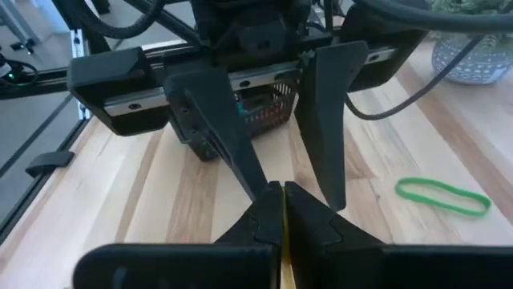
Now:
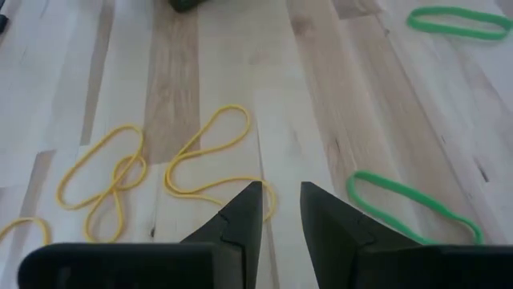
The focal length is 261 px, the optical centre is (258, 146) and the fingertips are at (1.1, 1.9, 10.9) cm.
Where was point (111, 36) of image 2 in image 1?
[148, 177]
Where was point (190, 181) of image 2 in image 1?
out of view
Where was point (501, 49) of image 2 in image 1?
[482, 225]
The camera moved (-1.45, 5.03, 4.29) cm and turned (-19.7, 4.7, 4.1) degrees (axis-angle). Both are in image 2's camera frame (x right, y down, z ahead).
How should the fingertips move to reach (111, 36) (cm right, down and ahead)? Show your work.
Match in image 1: (148, 177)
Lens distortion: small
Without the rotation = (148, 177) rotated by (19.7, -4.7, -4.1) degrees = (119, 95)
Parallax in y = 95 - 36 = 59 px
Pixels from centre = 95 - 146 = -51 px
Depth = (focal length * move down - pixels from centre * move ahead) / parallax = (261 * 5.03 - (-51) * 4.29) / 59 = (1312.83 - (-218.79)) / 59 = 1531.62 / 59 = 26.0 cm
Right of the camera = (x - centre x) * depth / focal length = (111 - 258) * 26.0 / 261 = -14.6 cm
Down from the camera = (y - centre y) * depth / focal length = (36 - 146) * 26.0 / 261 = -11.0 cm
Offset = (right, down, depth) - fingertips = (-14.6, -11.0, 26.0) - (1.1, 1.9, 10.9) = (-15.7, -12.9, 15.1) cm
Is that point where the fingertips would close? no
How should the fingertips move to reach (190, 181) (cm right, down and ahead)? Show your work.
Match in image 1: out of view, so can't triangulate
Estimated depth ≈ 18.2 cm
Right of the camera = (x - centre x) * depth / focal length = (190 - 258) * 18.2 / 261 = -4.7 cm
Down from the camera = (y - centre y) * depth / focal length = (181 - 146) * 18.2 / 261 = 2.4 cm
Offset = (right, down, depth) - fingertips = (-4.7, 2.4, 18.2) - (1.1, 1.9, 10.9) = (-5.8, 0.5, 7.3) cm
Is that point where the fingertips would close? no
